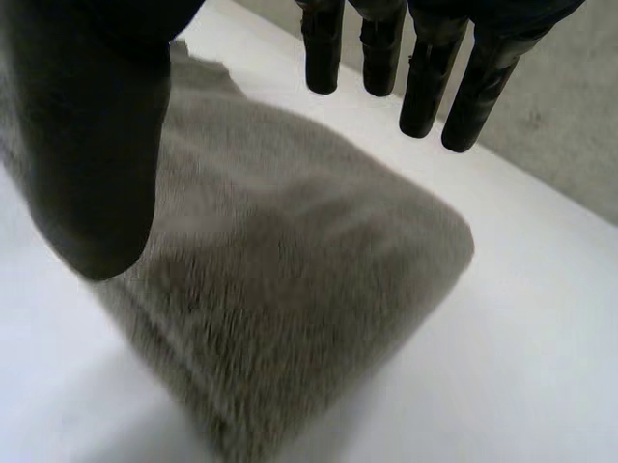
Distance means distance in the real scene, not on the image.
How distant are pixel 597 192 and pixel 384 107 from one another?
342 millimetres

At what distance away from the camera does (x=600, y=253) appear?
0.456 m

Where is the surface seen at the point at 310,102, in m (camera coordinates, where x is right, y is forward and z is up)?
(0.006, 0.480, 0.159)

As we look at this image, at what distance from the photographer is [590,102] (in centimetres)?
53.9

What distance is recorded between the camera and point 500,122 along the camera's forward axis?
614 millimetres

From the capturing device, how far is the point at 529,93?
57.9cm

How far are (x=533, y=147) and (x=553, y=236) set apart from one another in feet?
0.696

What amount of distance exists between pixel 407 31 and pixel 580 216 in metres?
0.407

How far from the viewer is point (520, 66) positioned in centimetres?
57.5

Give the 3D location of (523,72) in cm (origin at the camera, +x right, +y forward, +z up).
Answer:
(33.3, 57.6, 23.8)

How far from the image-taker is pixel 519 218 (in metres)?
0.449

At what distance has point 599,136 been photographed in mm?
544

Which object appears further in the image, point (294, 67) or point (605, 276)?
point (294, 67)

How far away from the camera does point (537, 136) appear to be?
589 mm

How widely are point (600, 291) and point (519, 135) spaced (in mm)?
304

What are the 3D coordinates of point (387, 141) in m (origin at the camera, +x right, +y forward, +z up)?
(0.103, 0.478, 0.110)

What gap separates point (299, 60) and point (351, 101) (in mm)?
146

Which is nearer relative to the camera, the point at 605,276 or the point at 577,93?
the point at 605,276

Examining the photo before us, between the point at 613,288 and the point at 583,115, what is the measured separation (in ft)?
0.929

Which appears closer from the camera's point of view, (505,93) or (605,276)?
(605,276)

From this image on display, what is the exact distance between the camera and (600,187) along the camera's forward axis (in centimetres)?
56.0
